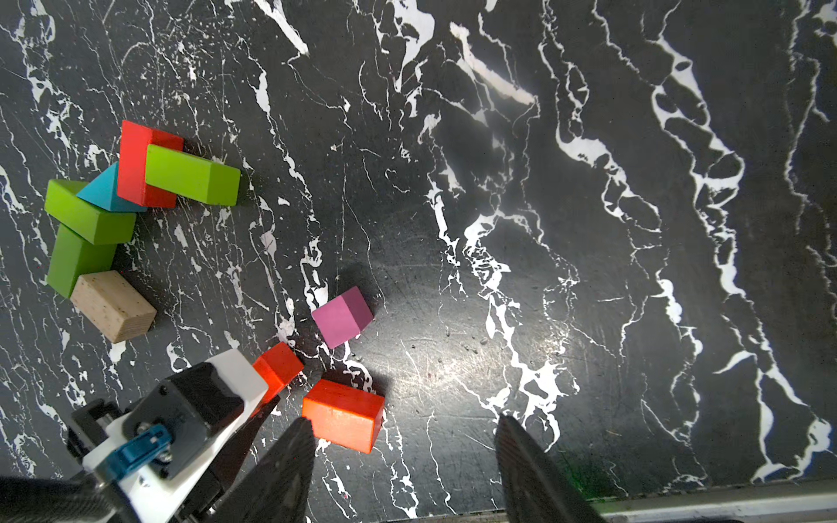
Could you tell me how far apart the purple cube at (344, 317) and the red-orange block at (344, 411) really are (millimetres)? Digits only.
69
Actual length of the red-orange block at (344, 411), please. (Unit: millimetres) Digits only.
62
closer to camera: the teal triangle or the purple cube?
purple cube
